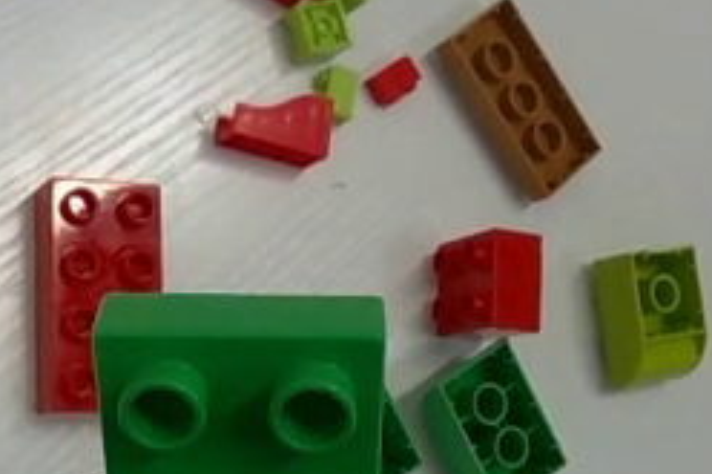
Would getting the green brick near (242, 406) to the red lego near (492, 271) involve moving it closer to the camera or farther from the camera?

farther

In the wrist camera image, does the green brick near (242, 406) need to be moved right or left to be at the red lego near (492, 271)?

right

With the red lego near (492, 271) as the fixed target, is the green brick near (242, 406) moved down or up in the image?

up

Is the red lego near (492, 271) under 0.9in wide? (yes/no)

no

